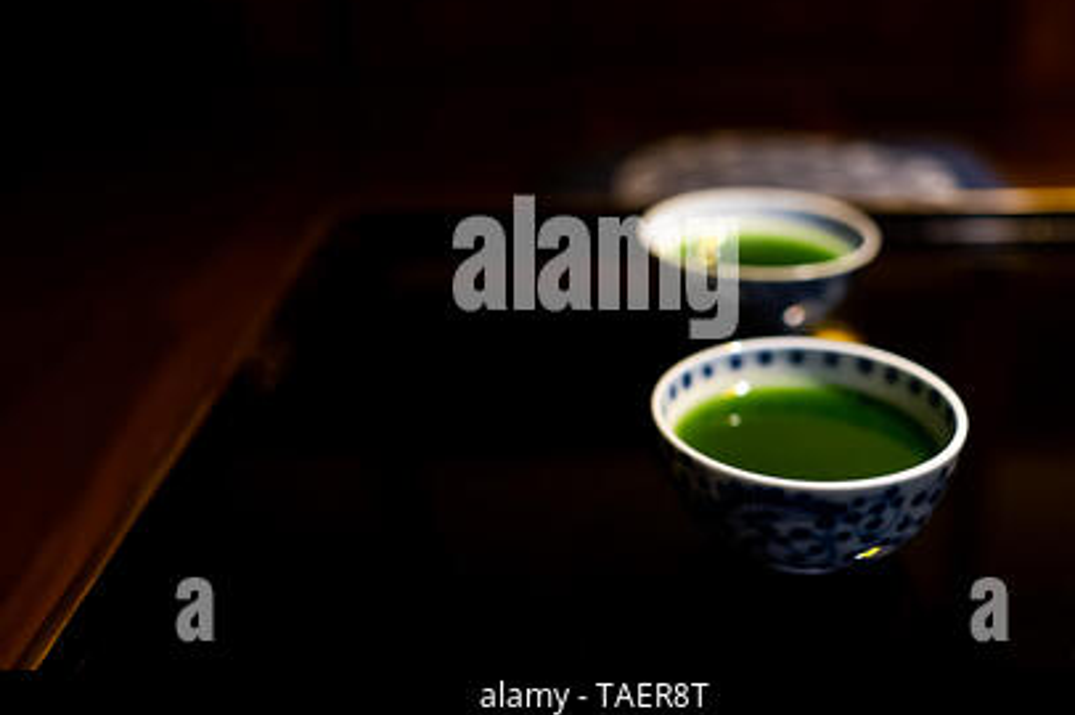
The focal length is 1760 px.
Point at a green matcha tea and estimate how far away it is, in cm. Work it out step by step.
Position in the image: (806, 432)
Edge pixels: (679, 425), (935, 446)
Size in the image = √((935 - 679)² + (446 - 425)²) = 257 px
Physical size ≈ 8.2 cm
Depth = focal length × physical size / size in the image = 1760 × 8.2 / 257 = 56.2 cm
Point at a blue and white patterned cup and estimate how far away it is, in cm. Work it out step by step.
Position in the image: (811, 504)
Edge pixels: (655, 422), (949, 477)
Size in the image = √((949 - 655)² + (477 - 422)²) = 299 px
Physical size ≈ 8.7 cm
Depth = focal length × physical size / size in the image = 1760 × 8.7 / 299 = 51.2 cm
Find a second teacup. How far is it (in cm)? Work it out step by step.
Position in the image: (766, 247)
Edge pixels: (642, 223), (867, 263)
Size in the image = √((867 - 642)² + (263 - 223)²) = 229 px
Physical size ≈ 9.3 cm
Depth = focal length × physical size / size in the image = 1760 × 9.3 / 229 = 71.5 cm
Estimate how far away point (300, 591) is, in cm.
54.1
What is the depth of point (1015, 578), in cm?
54.7
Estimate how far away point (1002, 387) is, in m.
0.662
